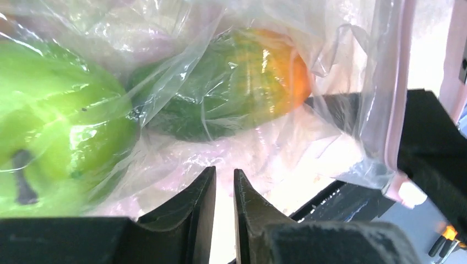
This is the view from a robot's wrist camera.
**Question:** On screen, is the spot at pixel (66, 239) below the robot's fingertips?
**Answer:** yes

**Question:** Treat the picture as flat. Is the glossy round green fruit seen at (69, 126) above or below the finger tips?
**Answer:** above

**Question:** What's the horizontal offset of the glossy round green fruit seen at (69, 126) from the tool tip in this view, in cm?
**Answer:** left: 7.3

